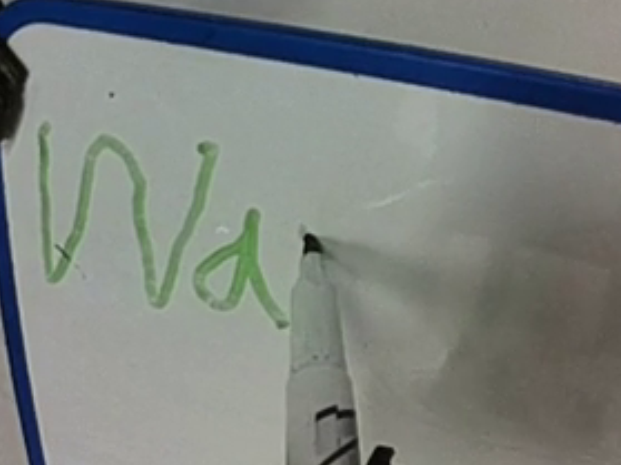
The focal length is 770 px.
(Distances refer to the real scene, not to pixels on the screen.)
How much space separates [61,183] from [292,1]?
286 mm

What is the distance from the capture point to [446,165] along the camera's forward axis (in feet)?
0.410

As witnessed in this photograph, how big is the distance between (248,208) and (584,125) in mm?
62

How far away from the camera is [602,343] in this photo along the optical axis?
0.131 m

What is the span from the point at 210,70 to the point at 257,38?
11mm

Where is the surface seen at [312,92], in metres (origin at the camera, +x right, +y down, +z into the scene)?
(0.000, -0.023, 0.127)

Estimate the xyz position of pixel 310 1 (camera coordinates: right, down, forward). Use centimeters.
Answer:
(0.0, -12.8, 41.1)

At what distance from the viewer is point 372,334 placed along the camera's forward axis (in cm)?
14.6

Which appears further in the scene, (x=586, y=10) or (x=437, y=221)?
(x=586, y=10)

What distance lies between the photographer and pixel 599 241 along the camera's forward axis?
0.122m

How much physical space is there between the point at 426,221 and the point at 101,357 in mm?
89

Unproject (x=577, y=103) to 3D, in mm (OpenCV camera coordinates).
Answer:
(41, -19, 113)

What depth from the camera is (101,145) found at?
14.8cm

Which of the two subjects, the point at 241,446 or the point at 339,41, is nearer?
the point at 339,41

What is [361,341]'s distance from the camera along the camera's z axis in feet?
0.484

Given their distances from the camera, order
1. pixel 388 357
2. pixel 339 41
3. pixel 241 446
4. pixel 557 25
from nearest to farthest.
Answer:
pixel 339 41 → pixel 388 357 → pixel 241 446 → pixel 557 25

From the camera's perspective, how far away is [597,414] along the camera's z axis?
5.46 inches

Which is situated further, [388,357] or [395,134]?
[388,357]

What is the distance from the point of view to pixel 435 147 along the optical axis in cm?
12.4

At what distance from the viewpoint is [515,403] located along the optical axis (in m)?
0.143

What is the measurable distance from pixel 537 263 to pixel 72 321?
10.6 centimetres

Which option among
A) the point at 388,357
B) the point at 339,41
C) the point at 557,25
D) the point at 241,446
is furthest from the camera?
the point at 557,25

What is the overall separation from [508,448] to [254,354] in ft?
0.182
